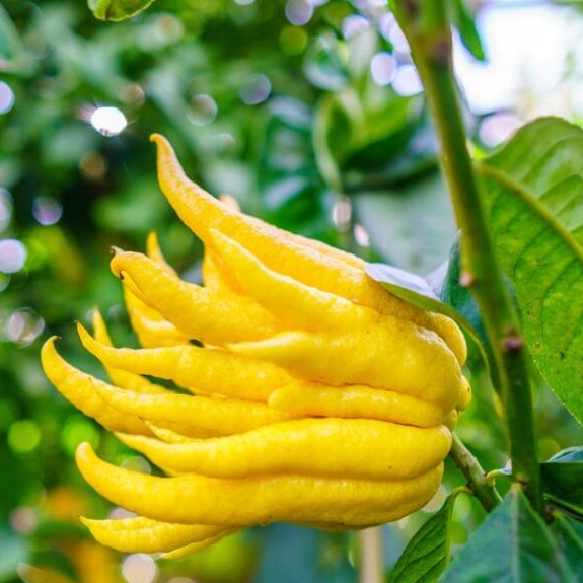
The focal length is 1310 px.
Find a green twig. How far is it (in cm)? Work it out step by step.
Pixel: (474, 474)
Endpoints: (453, 434), (493, 507)
Size in the image = √((493 - 453)² + (507 - 434)²) = 83 px
Real size ≈ 2.5 cm
Distance = focal length × real size / size in the image = 1310 × 2.5 / 83 = 39.5 cm
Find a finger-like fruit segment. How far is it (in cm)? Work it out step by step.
Pixel: (256, 495)
Endpoints: (88, 483), (426, 501)
Size in the image = √((426 - 88)² + (501 - 483)²) = 338 px
Real size ≈ 9.7 cm
Distance = focal length × real size / size in the image = 1310 × 9.7 / 338 = 37.6 cm
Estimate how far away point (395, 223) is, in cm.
65.4
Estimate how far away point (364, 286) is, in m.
0.390
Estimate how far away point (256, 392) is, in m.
0.382
